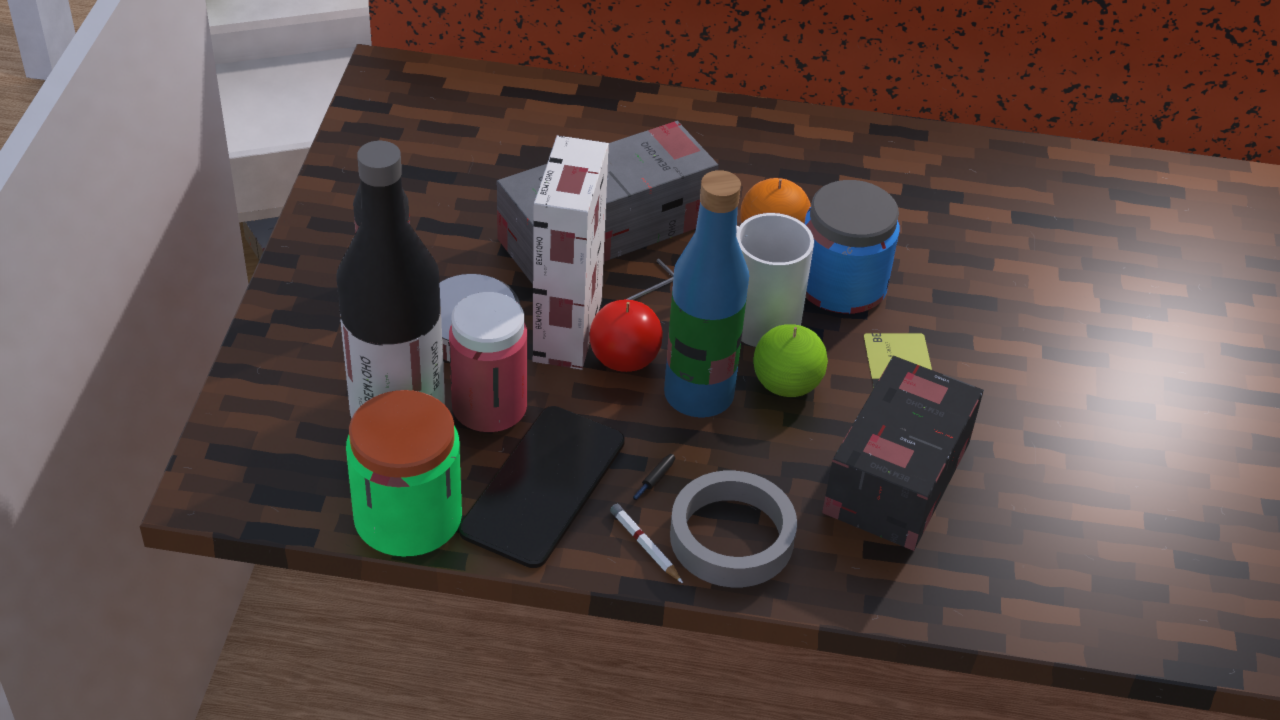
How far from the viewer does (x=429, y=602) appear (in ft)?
7.546

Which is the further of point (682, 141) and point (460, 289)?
point (682, 141)

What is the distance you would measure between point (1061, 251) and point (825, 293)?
251 millimetres

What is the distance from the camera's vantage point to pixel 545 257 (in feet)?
4.705

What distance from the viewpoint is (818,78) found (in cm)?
187.7

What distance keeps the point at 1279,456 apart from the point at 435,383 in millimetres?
708

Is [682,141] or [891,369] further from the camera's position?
[682,141]

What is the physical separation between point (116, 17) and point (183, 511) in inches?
19.47

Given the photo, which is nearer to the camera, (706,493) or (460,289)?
(706,493)

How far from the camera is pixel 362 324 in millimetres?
1312

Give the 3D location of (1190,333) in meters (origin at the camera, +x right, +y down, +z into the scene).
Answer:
(0.493, -0.024, 1.588)

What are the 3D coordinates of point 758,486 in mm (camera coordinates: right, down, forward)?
(94, 100, 1408)

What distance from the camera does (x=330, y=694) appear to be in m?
2.196

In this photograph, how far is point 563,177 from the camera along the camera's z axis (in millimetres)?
1419

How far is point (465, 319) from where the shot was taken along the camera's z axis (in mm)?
1401

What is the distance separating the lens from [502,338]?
1.389 m

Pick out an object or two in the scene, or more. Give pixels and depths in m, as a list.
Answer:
- jar (404, 473): 1.301 m

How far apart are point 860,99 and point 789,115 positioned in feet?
0.460
